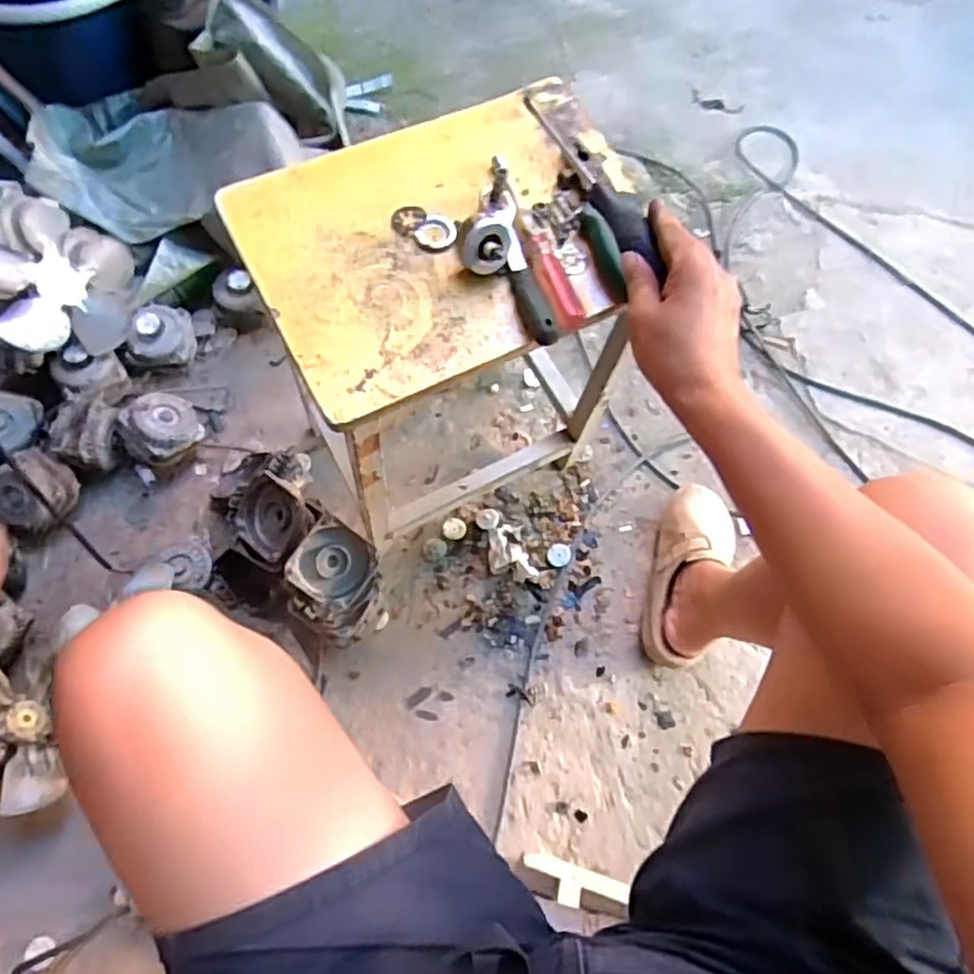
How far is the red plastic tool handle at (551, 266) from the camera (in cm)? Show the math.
Edge pixels: (525, 212), (576, 331)
Physical span ≈ 10.3 cm
Span in the image = √((576 − 525)² + (331 − 212)²) = 129 px
Focal length ≈ 700 px
Depth = focal length × physical span / span in the image = 700 × 10.3 / 129 = 55.9 cm
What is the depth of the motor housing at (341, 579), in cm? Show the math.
Edge pixels: (336, 518), (336, 644)
Physical span ≈ 14.5 cm
Span in the image = 644 − 518 = 126 px
Depth = focal length × physical span / span in the image = 700 × 14.5 / 126 = 80.6 cm
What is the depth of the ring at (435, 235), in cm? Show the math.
Edge pixels: (412, 233), (457, 233)
Physical span ≈ 3.7 cm
Span in the image = 457 − 412 = 45 px
Depth = focal length × physical span / span in the image = 700 × 3.7 / 45 = 57.6 cm
